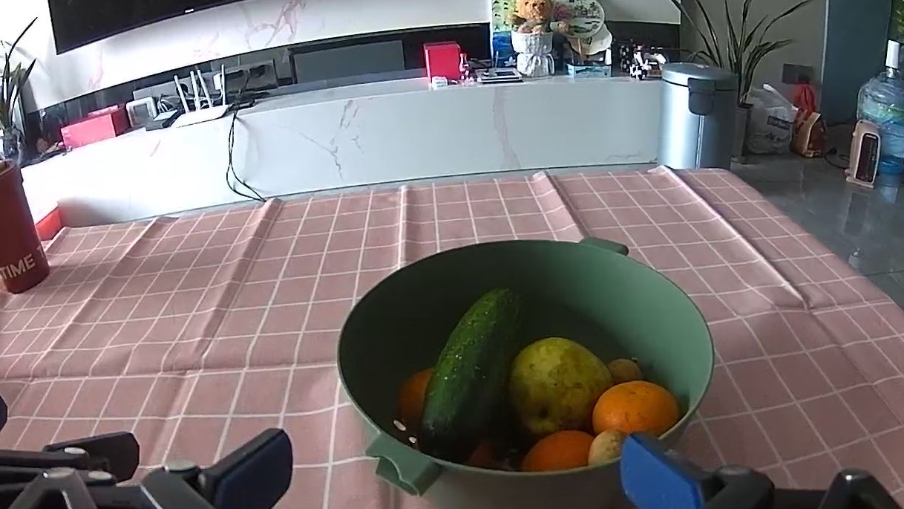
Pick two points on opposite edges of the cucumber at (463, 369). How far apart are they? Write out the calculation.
Physical size ≈ 3.7 cm
Opposite edges: (437, 359), (505, 386)
Size in the image = √((505 - 437)² + (386 - 359)²) = 73 px
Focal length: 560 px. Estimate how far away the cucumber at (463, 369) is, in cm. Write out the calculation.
Distance from the camera = focal length × physical size / size in the image = 560 × 3.7 / 73 = 28.4 cm
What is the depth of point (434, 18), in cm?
178.3
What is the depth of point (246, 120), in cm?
166.7
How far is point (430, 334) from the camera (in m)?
0.359
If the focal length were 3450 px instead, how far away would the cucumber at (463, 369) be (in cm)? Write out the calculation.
Distance from the camera = focal length × physical size / size in the image = 3450 × 3.7 / 73 = 174.9 cm
